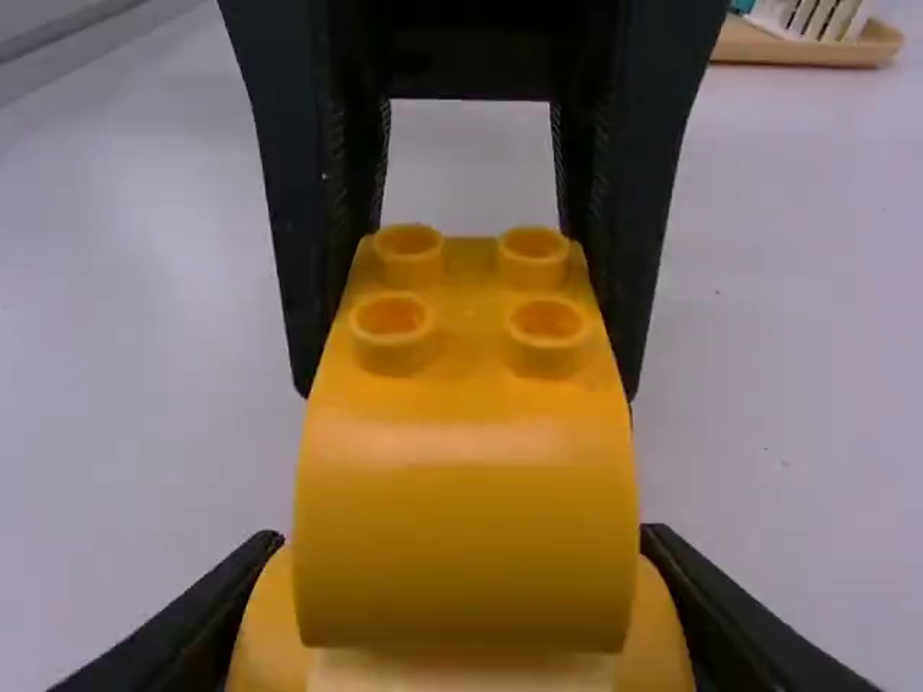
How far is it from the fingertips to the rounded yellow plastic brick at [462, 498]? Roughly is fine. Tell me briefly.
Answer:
It's 47 mm.
